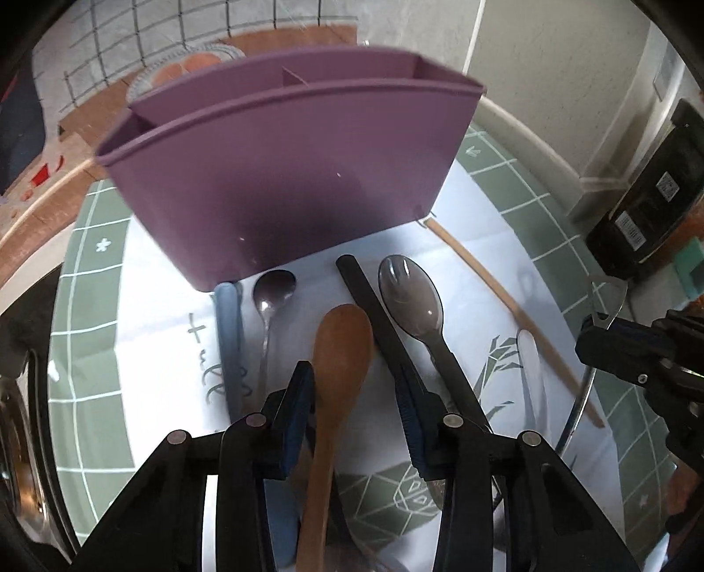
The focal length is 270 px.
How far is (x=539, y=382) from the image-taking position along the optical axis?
14.0 centimetres

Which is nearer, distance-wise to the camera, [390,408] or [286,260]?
[390,408]

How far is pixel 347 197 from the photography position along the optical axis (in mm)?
135

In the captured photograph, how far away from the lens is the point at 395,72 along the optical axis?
13.5cm

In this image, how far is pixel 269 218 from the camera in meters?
0.123

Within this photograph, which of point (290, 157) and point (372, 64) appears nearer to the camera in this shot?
point (290, 157)

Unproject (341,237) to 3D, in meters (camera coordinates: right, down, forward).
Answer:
(-0.008, -0.037, 0.165)

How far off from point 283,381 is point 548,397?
168 millimetres

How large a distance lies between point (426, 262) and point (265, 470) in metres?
0.151

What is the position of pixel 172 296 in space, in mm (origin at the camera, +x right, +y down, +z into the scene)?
(-119, -1, 149)

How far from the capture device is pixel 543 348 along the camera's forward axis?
150mm

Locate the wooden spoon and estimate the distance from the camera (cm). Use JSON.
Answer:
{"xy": [341, 352], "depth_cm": 13.7}

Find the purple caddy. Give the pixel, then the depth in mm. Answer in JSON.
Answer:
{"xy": [291, 176], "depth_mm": 106}

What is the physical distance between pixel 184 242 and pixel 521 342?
7.97 inches

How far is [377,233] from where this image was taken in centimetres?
17.9

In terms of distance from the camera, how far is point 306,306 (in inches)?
6.07

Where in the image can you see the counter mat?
[88,317]

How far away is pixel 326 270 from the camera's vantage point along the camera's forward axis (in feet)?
0.540

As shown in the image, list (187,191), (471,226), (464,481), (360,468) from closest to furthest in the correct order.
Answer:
(464,481) → (187,191) → (360,468) → (471,226)
